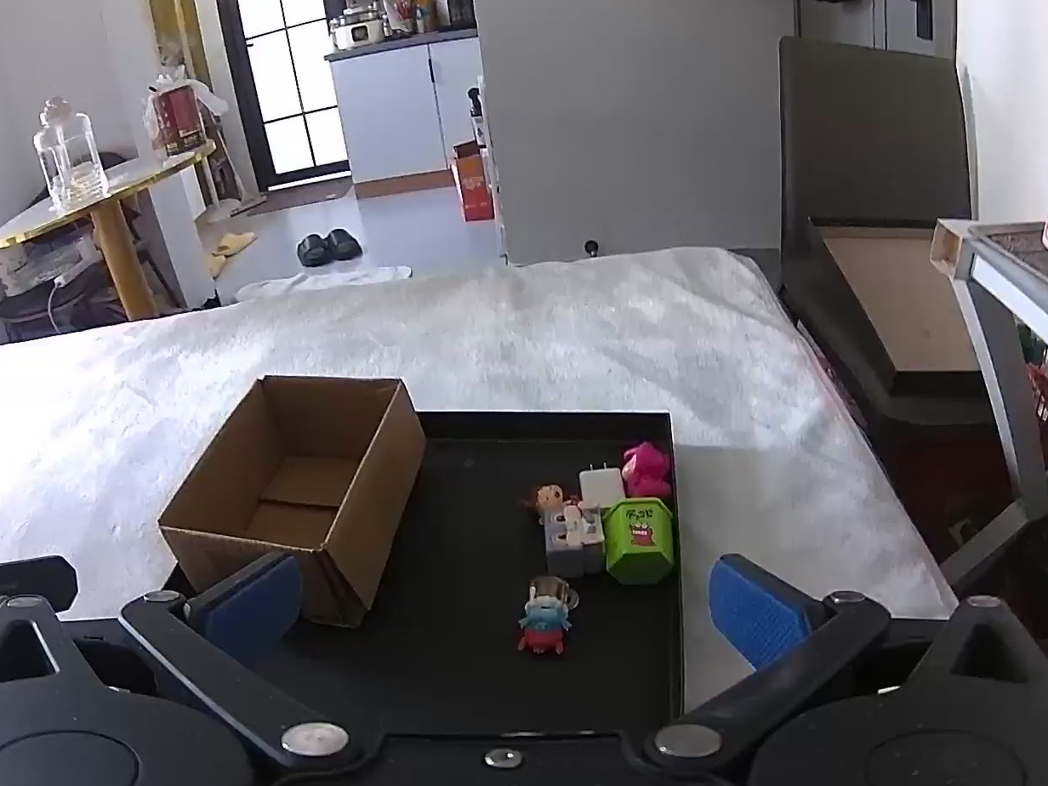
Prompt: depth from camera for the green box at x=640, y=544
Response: 44.0 cm

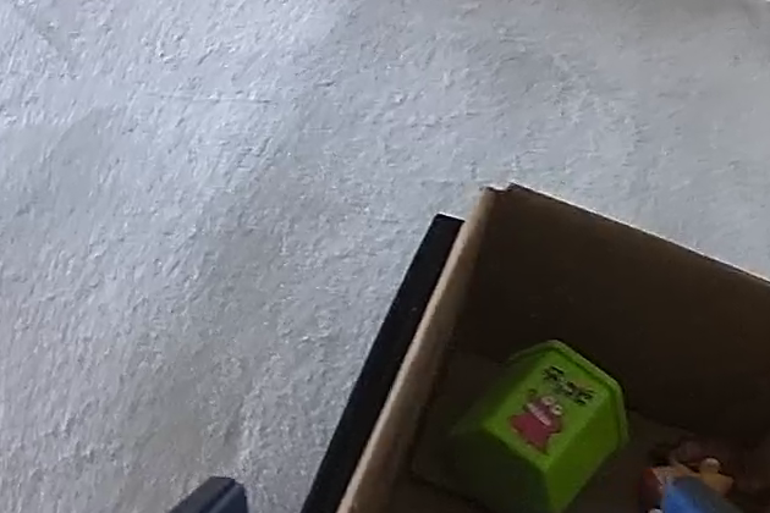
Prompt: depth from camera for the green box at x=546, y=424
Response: 31.6 cm

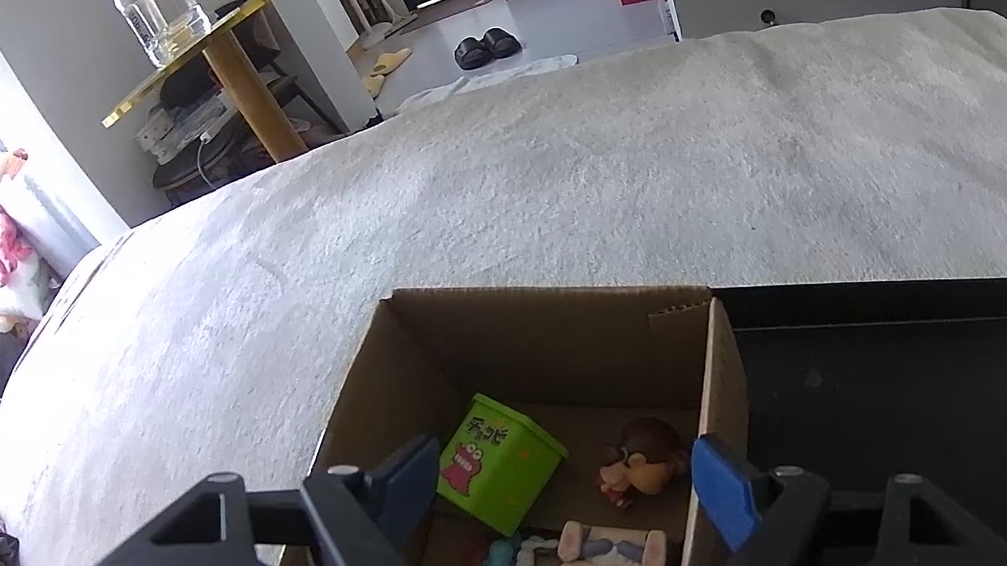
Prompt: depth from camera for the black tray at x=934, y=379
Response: 23.6 cm

